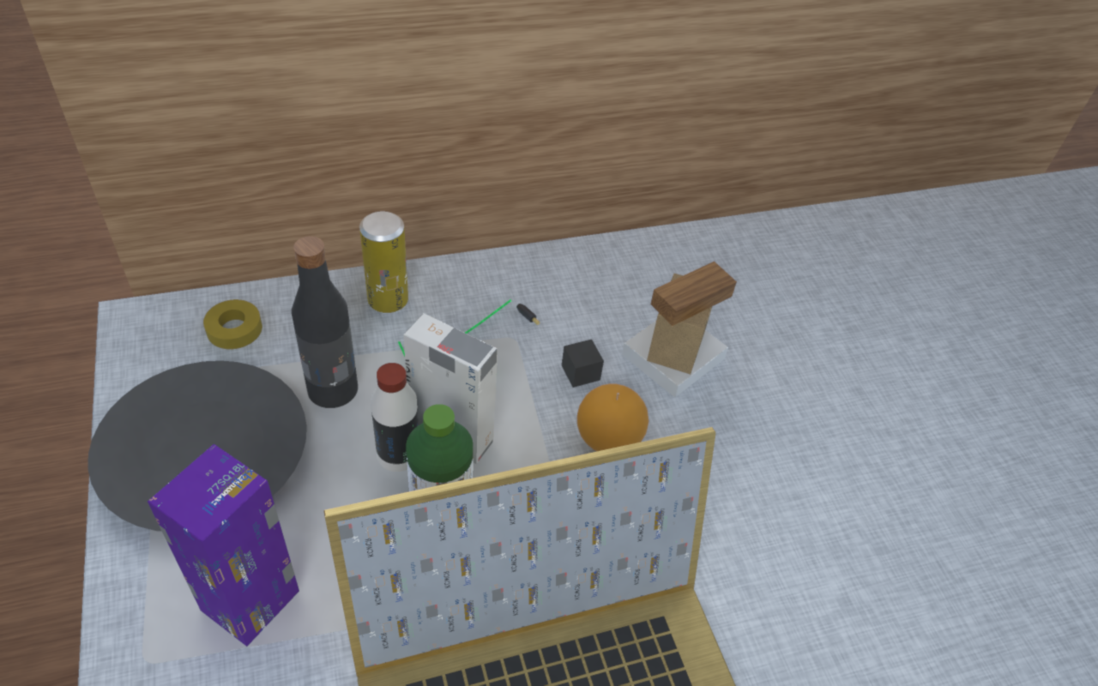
The box at column 227, row 542 sits 756 mm from the camera.
The range from the camera to the can at column 384, row 261 is 1104 mm.
Depth comparison of point column 855, row 16 and the bottle at column 393, row 416: the farther is point column 855, row 16.
As for point column 594, row 574 and point column 352, row 288, the farther away is point column 352, row 288.
Checking point column 820, row 213 against point column 360, row 612, the one with less depth is point column 360, row 612.
Comparing how far point column 409, row 616 and point column 1037, row 75 are from the camera, the nearer is point column 409, row 616.
The estimated distance from the box at column 227, row 542 to the bottle at column 393, row 416 is 233 mm.
